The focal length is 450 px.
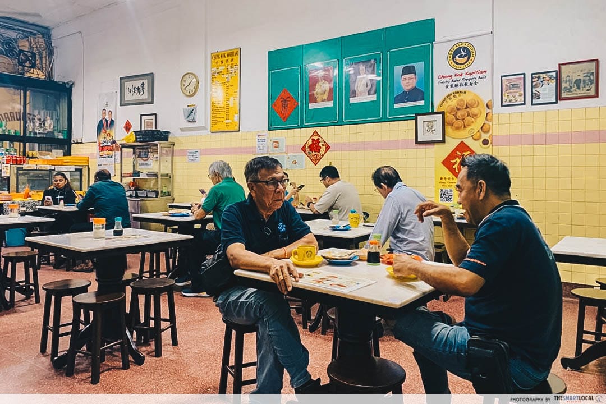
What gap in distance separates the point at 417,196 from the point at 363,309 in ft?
6.53

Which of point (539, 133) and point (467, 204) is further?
point (539, 133)

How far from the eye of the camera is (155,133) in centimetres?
859

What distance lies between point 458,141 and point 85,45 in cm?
887

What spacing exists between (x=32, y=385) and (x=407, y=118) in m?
5.23

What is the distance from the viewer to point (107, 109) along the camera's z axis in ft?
32.7

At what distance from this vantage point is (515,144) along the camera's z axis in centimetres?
553

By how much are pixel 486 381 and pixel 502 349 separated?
14 centimetres

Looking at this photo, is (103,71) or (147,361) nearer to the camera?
(147,361)

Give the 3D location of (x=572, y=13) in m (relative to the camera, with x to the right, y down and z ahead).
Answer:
(3.13, -2.19, 5.18)

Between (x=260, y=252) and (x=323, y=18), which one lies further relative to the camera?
(x=323, y=18)

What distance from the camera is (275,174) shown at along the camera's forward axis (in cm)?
262

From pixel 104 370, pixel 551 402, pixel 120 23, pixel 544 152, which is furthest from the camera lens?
pixel 120 23

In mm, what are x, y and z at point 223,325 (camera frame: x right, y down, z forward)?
(-730, 1132, 4094)

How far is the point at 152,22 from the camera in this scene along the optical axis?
9.05 m

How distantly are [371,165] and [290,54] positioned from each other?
2.35 m

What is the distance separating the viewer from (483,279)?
1762mm

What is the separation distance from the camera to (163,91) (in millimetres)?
8930

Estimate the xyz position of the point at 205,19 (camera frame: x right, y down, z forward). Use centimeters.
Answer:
(-182, -339, 828)

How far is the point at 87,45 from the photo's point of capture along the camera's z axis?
33.9ft

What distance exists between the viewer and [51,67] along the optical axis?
11062mm

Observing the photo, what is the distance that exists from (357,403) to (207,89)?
23.9 ft

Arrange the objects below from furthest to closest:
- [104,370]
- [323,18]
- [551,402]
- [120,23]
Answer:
[120,23] > [323,18] > [104,370] > [551,402]
